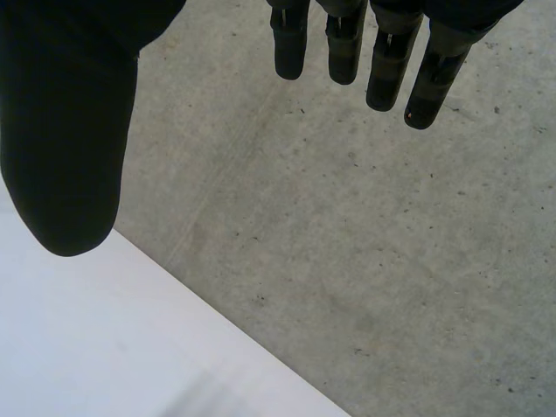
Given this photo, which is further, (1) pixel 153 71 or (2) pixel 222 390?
(1) pixel 153 71

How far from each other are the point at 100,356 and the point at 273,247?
341 mm

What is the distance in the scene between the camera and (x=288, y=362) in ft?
2.175

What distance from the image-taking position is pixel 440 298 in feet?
1.977

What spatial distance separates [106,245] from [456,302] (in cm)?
66.0

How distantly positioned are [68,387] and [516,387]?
26.22 inches

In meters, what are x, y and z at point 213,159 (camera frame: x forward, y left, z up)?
(0.703, 0.131, 0.100)

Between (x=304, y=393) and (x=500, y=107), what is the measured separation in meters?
0.602

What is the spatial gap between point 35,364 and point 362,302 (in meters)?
0.495

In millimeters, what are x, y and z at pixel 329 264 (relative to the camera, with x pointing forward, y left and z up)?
(648, -96, -105)

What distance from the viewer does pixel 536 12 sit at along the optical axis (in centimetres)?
57.0

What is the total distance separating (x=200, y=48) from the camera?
28.04 inches

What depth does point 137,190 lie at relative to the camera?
0.743 m

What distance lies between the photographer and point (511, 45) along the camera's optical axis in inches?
22.77

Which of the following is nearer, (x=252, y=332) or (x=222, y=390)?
(x=222, y=390)

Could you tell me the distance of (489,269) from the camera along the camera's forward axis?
23.04 inches

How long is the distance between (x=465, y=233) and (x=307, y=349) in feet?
1.163

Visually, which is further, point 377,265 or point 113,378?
point 377,265

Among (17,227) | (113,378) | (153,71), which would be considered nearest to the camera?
(113,378)

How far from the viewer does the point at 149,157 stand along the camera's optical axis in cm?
73.7

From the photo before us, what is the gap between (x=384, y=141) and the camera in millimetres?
626

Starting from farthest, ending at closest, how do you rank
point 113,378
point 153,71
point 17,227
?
point 153,71, point 17,227, point 113,378

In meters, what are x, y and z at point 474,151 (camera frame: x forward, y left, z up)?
(0.591, -0.338, 0.098)
